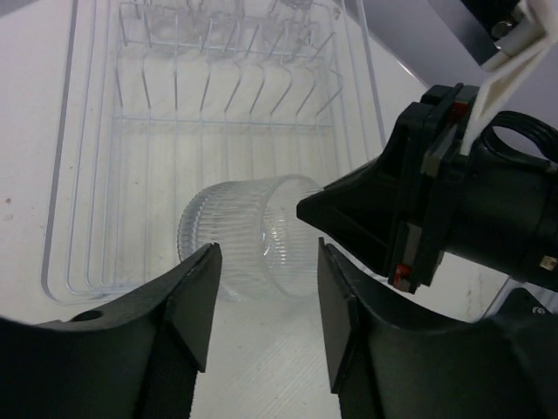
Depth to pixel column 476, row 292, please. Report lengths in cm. 45.5 centimeters
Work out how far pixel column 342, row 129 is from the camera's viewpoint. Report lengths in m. 0.478 meters
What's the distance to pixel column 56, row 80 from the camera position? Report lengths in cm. 41.5 centimeters
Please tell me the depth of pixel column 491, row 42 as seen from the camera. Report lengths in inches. 4.8 inches
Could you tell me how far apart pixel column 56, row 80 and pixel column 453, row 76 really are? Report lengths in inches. 22.0 inches
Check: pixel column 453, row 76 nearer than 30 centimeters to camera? No
